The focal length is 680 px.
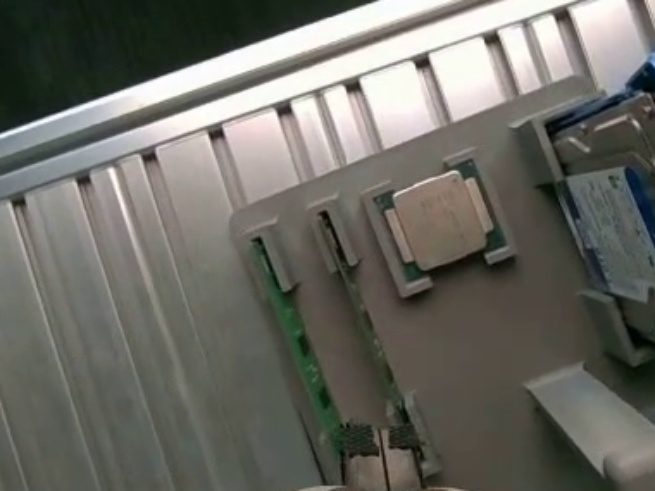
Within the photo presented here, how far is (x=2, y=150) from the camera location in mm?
381

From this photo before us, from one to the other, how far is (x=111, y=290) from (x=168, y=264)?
35mm

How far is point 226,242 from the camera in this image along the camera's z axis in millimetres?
374

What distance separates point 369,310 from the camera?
36.3cm

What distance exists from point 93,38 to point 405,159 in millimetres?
1048

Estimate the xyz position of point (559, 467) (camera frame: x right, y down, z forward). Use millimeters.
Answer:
(121, 115, 358)

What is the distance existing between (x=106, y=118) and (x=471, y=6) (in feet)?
0.69

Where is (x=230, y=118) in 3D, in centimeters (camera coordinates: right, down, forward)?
(-5.4, -7.1, 37.2)

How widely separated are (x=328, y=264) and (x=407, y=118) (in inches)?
3.64

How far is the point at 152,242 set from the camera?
0.38 m

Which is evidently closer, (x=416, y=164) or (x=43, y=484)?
(x=416, y=164)

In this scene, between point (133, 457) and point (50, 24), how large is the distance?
1.08 meters

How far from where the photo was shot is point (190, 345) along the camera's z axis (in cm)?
37.7

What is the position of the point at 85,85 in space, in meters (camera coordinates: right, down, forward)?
(-0.444, -0.295, 1.235)

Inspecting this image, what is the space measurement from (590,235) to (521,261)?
0.05 meters

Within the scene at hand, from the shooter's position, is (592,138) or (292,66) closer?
(592,138)

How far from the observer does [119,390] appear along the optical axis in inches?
15.00

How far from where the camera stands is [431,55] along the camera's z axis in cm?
36.3

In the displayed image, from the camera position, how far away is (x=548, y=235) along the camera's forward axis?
1.162 ft

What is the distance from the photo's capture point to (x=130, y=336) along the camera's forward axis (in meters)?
0.38

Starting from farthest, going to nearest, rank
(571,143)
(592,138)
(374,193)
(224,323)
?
(224,323)
(374,193)
(571,143)
(592,138)

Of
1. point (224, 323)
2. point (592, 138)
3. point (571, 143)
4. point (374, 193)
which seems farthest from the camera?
point (224, 323)

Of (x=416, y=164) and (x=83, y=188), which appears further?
(x=83, y=188)
